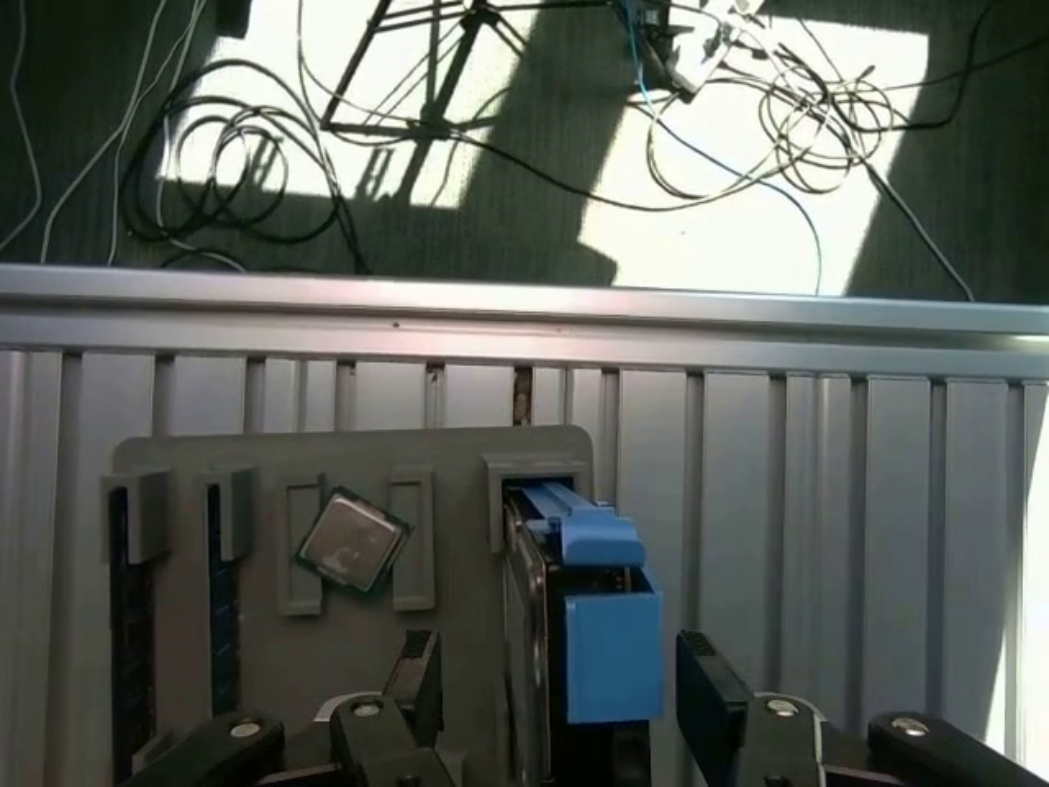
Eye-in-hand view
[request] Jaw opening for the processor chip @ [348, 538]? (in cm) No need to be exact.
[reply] Approx. 4 cm.
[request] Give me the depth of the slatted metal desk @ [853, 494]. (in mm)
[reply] Approx. 306 mm.
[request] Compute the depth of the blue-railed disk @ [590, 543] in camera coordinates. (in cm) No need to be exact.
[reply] Approx. 13 cm.
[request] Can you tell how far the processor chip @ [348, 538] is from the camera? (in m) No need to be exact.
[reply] Approx. 0.27 m.
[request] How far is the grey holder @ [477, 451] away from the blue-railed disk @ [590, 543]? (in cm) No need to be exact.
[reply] Approx. 16 cm.
